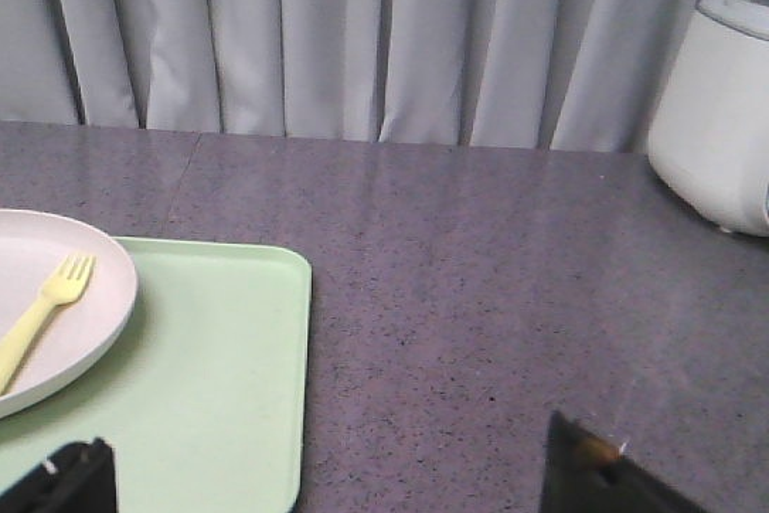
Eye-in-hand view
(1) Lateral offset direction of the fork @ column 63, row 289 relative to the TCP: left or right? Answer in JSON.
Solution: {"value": "left"}
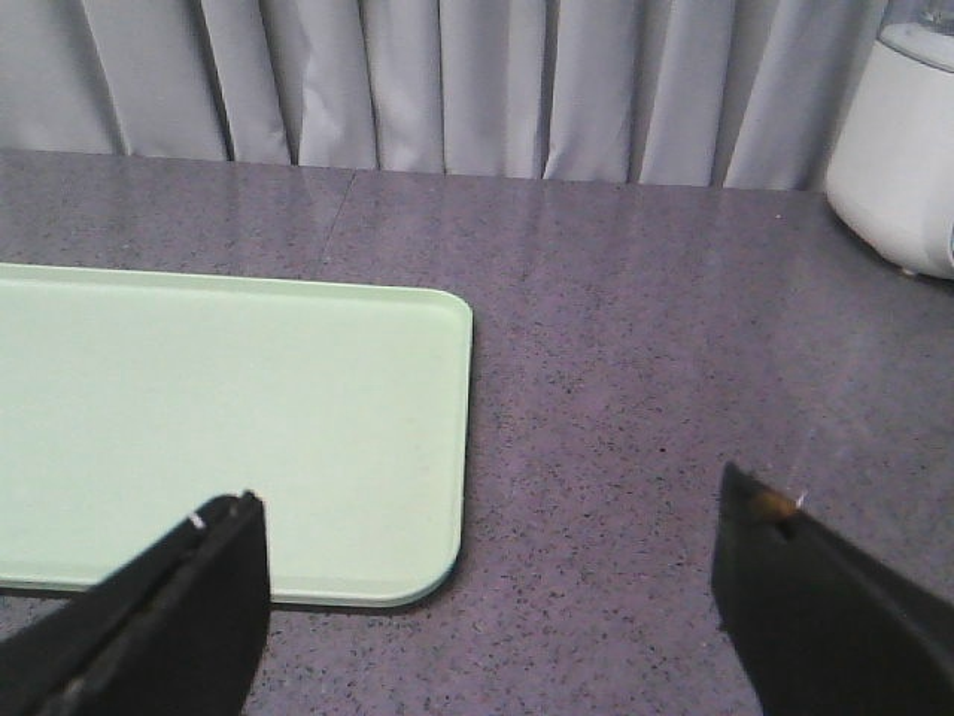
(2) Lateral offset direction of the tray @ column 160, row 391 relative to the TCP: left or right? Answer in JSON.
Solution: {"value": "left"}
